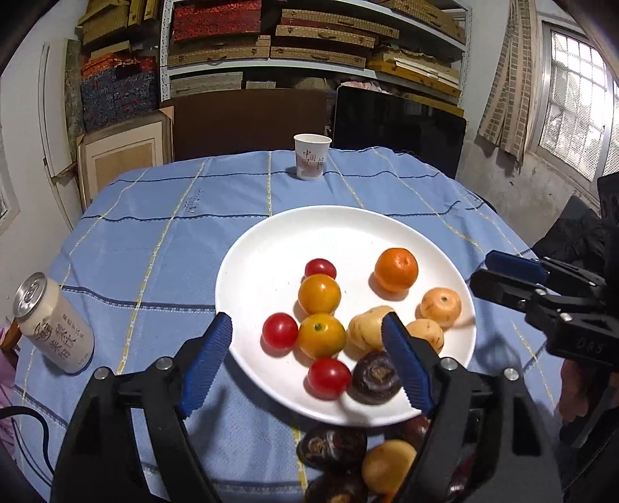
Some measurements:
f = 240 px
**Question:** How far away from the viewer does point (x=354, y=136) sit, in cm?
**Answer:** 117.3 cm

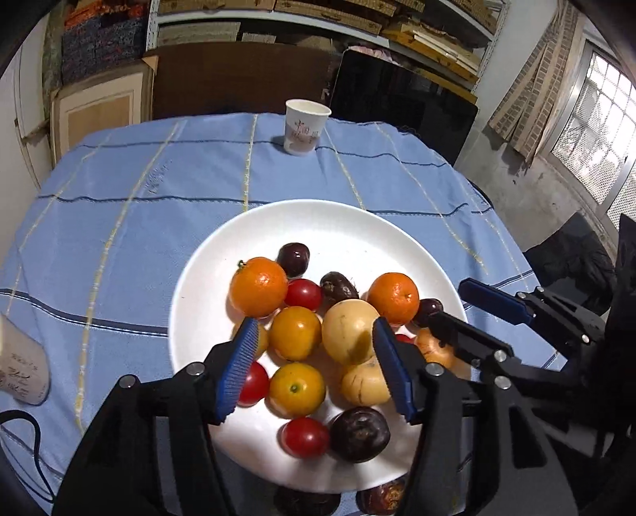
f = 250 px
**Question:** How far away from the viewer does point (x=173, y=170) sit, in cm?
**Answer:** 28.9 cm

